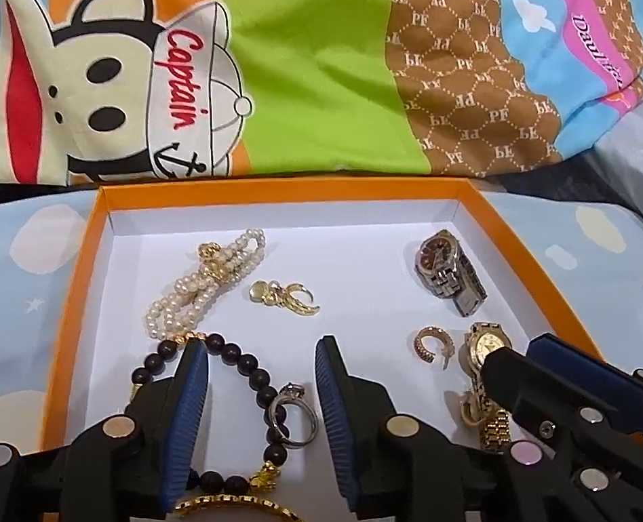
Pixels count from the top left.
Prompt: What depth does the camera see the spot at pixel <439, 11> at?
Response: 31.9 cm.

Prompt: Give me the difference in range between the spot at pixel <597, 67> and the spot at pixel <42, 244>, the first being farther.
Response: 21.0 cm.

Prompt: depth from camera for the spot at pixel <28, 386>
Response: 13.1 cm.

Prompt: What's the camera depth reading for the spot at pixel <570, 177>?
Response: 36.4 cm.

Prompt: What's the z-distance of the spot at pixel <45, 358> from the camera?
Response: 14.2 cm.

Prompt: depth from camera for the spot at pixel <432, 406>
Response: 15.9 cm.

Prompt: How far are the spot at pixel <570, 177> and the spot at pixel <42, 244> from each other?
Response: 44.7 cm.

